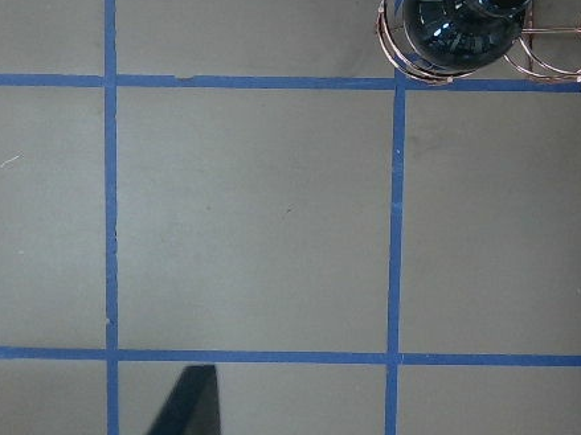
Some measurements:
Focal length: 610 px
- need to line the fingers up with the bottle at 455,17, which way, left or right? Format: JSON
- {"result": "right"}
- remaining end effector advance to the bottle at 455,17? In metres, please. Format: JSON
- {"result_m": 0.18}
